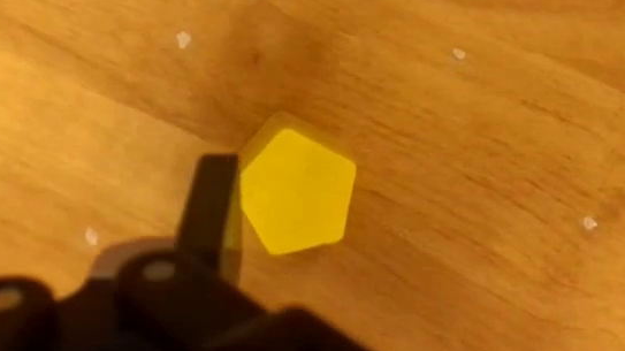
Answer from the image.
So which is further, point column 547, row 196 or the yellow cube at column 298, row 191?

Point column 547, row 196 is the more distant one.

Distance of point column 268, row 210 from the lens in centimeters? A rough figure will do.

27cm.

Depth estimate for point column 300, row 36, please. [centimeters] A rough figure will do.

Roughly 29cm.

